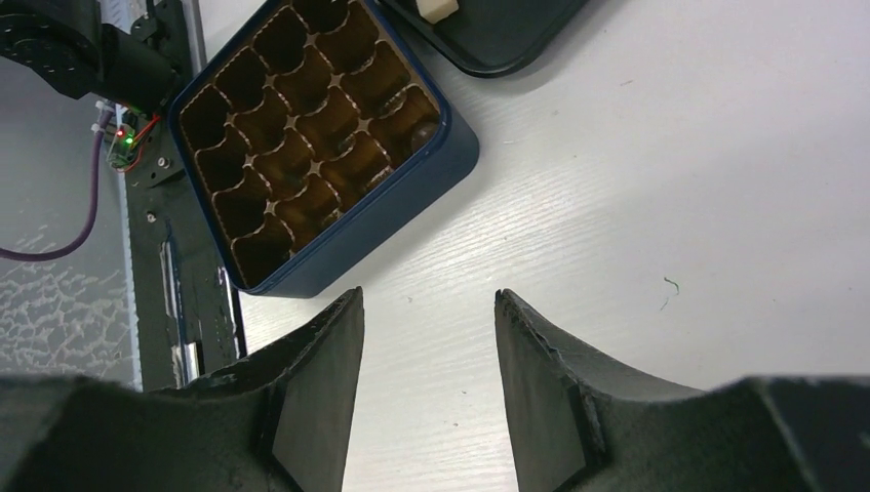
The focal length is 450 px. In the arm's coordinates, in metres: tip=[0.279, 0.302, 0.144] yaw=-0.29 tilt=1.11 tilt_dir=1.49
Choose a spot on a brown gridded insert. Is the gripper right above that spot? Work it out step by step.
Brown gridded insert: pixel (312, 115)
Going straight down, the gripper lands at: (513, 311)
Error right in the image ≈ -0.126 m
Error up in the image ≈ 0.133 m
Image right, in the arm's axes = (cos(yaw), sin(yaw)) = (cos(-0.29), sin(-0.29)) = (0.958, -0.286)
Image up, in the arm's axes = (-sin(yaw), cos(yaw)) = (0.286, 0.958)
Move = error right × image right + error up × image up = -0.126 × (0.958, -0.286) + 0.133 × (0.286, 0.958) = (-0.083, 0.163) m
Target = tip + move = (0.279, 0.302) + (-0.083, 0.163) = (0.196, 0.465) m
Length of the move = √((-0.083)² + 0.163²) = 0.183 m
Lined up (within 0.02 m)? 0.183 ≥ 0.02, so no
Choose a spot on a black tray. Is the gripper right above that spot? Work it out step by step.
Black tray: pixel (493, 36)
Going straight down, the gripper lands at: (513, 311)
Error right in the image ≈ -0.007 m
Error up in the image ≈ 0.188 m
Image right, in the arm's axes = (cos(yaw), sin(yaw)) = (cos(-0.29), sin(-0.29)) = (0.958, -0.286)
Image up, in the arm's axes = (-sin(yaw), cos(yaw)) = (0.286, 0.958)
Move = error right × image right + error up × image up = -0.007 × (0.958, -0.286) + 0.188 × (0.286, 0.958) = (0.047, 0.182) m
Target = tip + move = (0.279, 0.302) + (0.047, 0.182) = (0.326, 0.484) m
Length of the move = √(0.047² + 0.182²) = 0.188 m
Lined up (within 0.02 m)? 0.188 ≥ 0.02, so no
